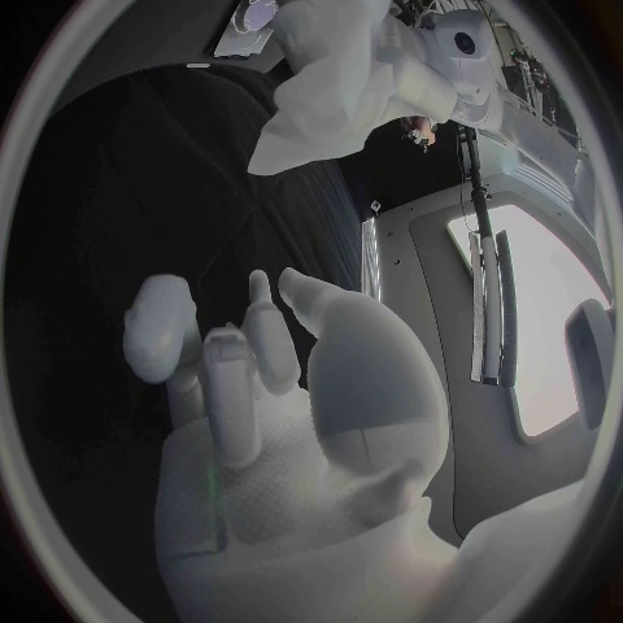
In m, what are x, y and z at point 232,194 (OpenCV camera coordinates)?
(-0.278, -0.354, 0.568)

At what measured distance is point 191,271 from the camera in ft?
1.393

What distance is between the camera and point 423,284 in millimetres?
1524

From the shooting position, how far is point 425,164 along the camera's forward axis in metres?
1.885

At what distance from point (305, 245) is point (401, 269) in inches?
52.26

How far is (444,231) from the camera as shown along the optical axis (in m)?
1.685

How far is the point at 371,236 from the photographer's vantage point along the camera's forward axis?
2.224 metres

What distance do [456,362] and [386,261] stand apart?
1.202m

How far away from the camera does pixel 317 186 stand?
1.233 meters

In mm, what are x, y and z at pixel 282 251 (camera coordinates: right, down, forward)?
(-112, -221, 780)

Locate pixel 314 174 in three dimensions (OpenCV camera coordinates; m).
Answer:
(0.065, -0.876, 1.236)

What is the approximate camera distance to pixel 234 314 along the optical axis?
531 millimetres

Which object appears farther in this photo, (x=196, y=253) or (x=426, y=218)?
(x=426, y=218)

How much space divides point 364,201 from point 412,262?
44.53 inches

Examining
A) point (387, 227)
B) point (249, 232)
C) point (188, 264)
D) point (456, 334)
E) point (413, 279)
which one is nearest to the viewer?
point (188, 264)

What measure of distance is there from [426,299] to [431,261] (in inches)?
17.08

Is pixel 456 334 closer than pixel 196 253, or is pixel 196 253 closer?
pixel 196 253

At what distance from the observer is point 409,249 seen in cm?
183.3

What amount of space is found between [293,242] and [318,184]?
0.676 metres

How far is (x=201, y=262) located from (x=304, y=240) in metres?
0.619

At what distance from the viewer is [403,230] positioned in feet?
6.685

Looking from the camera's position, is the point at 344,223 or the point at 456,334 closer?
the point at 456,334

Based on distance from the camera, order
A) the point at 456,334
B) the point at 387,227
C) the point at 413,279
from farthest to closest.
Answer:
1. the point at 387,227
2. the point at 413,279
3. the point at 456,334
